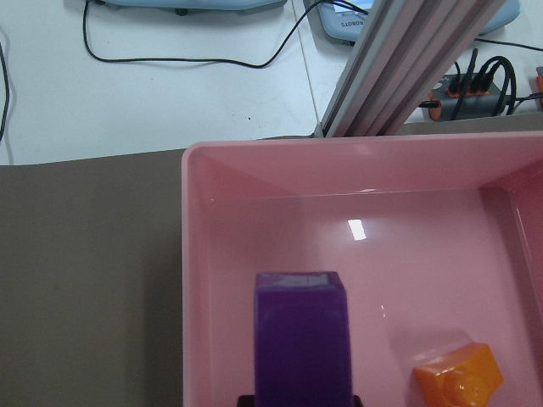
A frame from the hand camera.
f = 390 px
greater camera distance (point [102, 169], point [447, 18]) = point [102, 169]
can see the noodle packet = N
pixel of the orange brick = [459, 381]
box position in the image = [194, 281]
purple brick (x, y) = [302, 334]
